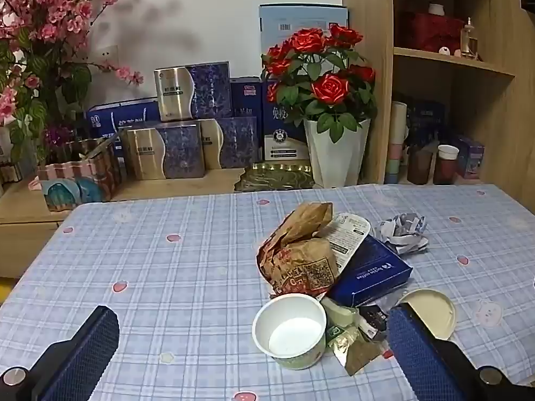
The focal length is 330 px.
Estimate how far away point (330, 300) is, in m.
0.417
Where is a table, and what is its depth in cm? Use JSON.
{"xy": [155, 285], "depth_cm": 51.7}
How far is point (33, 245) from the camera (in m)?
0.868
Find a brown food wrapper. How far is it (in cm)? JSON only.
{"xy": [298, 255], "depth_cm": 43.4}
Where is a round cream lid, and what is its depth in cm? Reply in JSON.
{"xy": [433, 311], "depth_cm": 36.7}
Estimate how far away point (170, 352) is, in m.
0.395
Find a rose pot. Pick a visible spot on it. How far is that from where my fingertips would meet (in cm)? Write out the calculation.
Where the fingertips would meet: pixel (248, 297), depth ≈ 13.1 cm
Rose pot: pixel (338, 161), depth ≈ 80.1 cm
Ahead = object depth − fingertip depth = 80.1 − 13.1 = 67.0 cm
Right of the fingertips ≈ 22.2 cm
Down from the fingertips ≈ -15.8 cm
Straight-line distance = √(ahead² + right² + down²) = √(67.0² + 22.2² + (-15.8)²) = 72.3 cm
